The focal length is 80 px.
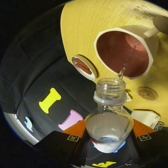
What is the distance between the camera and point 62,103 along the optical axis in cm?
70.1

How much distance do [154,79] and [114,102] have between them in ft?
0.60

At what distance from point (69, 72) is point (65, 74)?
46 millimetres

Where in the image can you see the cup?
[126,50]

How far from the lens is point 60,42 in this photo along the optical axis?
722 millimetres

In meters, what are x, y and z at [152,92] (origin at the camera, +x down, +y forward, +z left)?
(0.031, 0.184, -0.234)

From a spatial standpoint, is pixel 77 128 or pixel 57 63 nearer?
pixel 77 128

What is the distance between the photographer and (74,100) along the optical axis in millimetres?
690

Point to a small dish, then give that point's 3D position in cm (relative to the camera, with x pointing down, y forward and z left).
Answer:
(83, 67), at (-10.9, 44.8, 0.5)

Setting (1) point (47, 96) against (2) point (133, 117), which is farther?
(1) point (47, 96)

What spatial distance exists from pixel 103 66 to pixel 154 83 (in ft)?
0.72

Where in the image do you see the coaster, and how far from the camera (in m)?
(147, 93), 0.217 m

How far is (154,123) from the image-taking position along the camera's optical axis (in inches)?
8.56

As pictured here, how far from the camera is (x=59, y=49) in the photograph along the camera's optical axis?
778mm

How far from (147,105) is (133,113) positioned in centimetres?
15.1

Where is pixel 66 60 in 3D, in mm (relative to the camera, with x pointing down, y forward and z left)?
(-304, 841, 216)

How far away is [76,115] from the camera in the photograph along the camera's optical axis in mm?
649

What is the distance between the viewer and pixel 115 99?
0.242 ft

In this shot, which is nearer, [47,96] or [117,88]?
[117,88]

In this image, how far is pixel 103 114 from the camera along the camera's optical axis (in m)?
0.09
